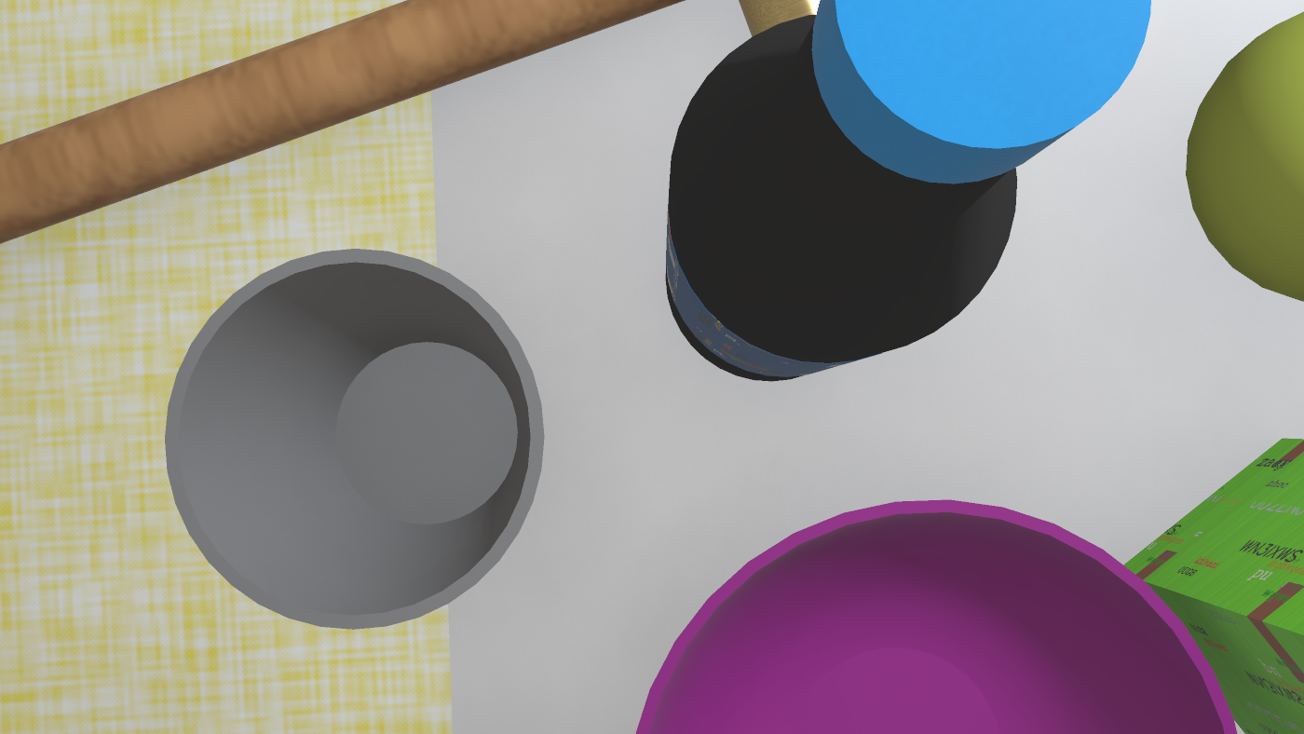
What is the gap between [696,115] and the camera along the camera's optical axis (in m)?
0.200

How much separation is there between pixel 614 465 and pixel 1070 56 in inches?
9.51

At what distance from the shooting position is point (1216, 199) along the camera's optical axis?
0.304 m

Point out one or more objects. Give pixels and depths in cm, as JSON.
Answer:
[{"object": "bottle", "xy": [871, 169], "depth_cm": 13.5}]

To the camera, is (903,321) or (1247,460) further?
(1247,460)

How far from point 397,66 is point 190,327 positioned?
98 mm

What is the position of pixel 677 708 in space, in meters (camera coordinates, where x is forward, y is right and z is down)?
(0.307, 0.007, 0.088)

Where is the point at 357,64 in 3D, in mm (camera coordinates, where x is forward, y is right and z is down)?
(322, -79, -81)

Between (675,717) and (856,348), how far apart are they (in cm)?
14.4

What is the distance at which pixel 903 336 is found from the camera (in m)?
0.201

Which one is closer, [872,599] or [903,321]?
[903,321]

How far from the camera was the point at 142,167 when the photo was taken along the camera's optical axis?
325 mm

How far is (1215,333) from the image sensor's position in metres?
0.343

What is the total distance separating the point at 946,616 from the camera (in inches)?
13.12

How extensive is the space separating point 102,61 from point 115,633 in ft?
0.544

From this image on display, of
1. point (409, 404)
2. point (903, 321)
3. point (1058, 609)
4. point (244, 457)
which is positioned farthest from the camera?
point (409, 404)

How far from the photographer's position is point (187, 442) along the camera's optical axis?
0.262m

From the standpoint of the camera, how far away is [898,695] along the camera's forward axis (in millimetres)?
335
